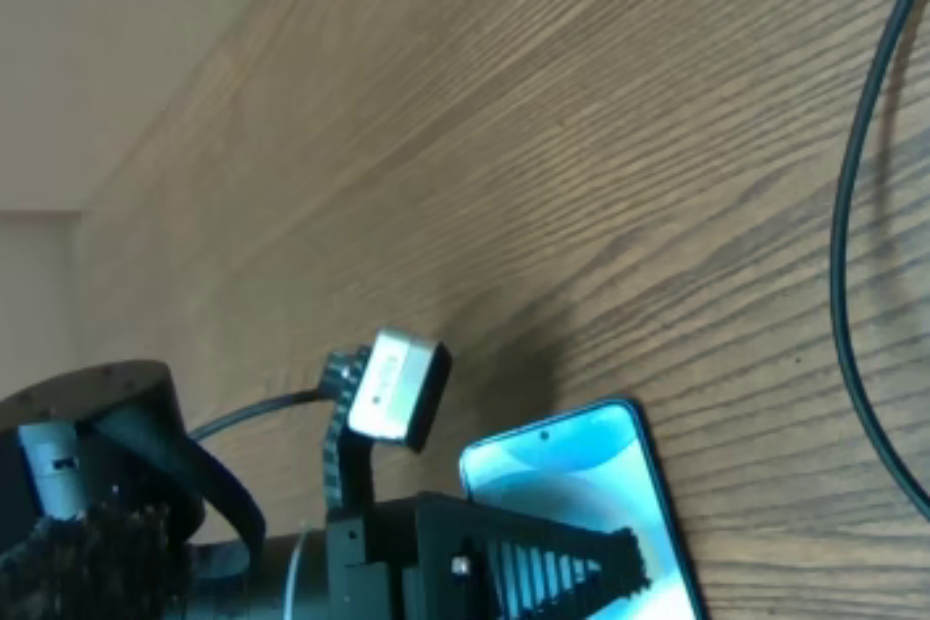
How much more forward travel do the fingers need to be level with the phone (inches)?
7.6
